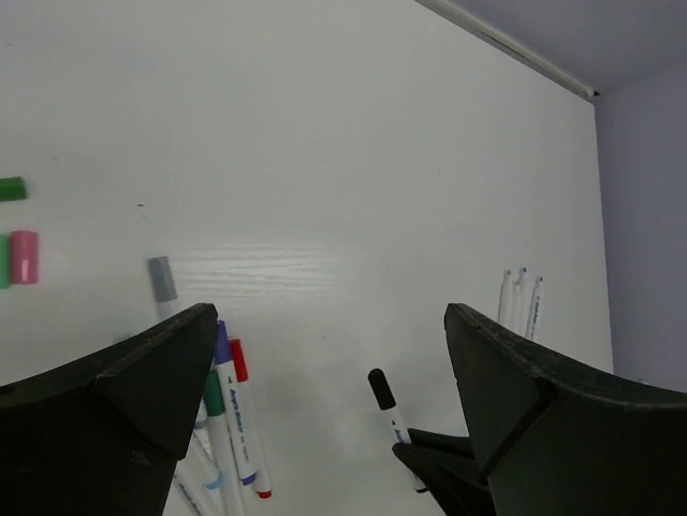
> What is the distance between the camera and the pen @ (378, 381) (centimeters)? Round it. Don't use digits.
Thirty centimetres.
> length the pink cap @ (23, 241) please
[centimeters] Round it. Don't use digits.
Three centimetres.
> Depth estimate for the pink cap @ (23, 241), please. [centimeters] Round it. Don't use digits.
Twenty-four centimetres.
